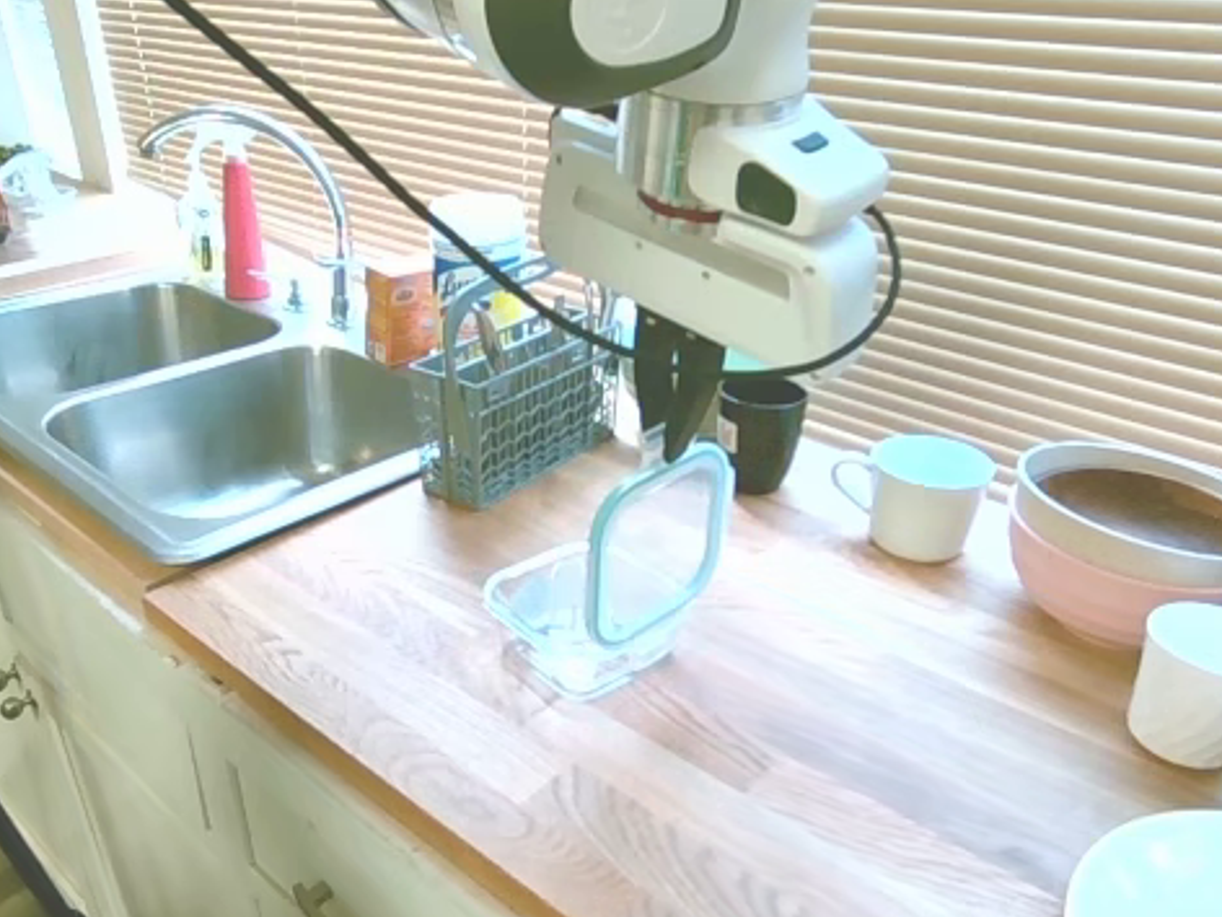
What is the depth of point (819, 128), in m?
0.46
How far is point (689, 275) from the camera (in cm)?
52.0
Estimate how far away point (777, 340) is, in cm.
50.0
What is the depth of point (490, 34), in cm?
37.7
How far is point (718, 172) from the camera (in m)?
0.46
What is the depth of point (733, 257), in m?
0.50
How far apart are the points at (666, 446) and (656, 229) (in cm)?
13.4
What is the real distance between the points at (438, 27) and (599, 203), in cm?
14.7
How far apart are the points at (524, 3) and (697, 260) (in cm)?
17.8
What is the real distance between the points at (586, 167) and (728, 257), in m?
0.10
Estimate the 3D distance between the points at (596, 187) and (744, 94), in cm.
11.8
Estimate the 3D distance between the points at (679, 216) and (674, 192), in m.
0.02
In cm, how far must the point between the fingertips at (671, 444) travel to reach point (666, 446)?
1.3
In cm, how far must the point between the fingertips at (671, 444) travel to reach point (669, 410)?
3.4
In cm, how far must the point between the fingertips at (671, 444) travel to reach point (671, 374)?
5.2
